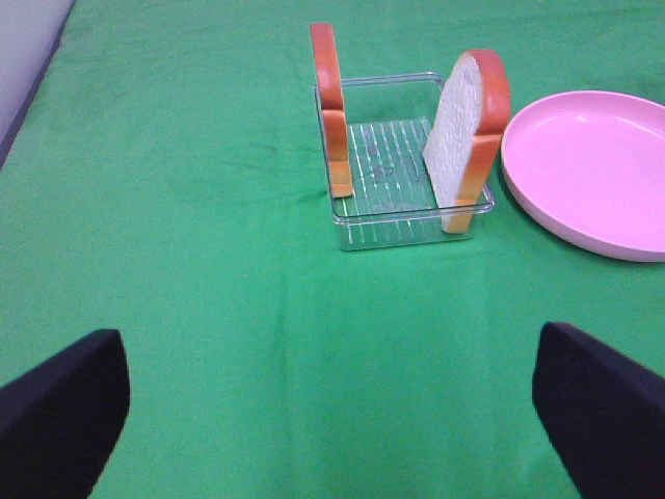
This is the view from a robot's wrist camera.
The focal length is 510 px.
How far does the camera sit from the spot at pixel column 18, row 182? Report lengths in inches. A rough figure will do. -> It's roughly 20 inches from the lens.
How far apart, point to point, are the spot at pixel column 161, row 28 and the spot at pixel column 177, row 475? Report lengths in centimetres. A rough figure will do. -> Around 57 centimetres.
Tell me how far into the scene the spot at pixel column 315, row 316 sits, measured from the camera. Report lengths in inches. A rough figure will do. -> 16 inches.
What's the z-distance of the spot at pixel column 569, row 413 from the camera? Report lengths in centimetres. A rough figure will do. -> Maybe 11 centimetres.
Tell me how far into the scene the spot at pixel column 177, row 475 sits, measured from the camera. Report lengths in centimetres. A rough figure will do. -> About 33 centimetres from the camera.
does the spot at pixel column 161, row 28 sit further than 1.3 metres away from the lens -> No.
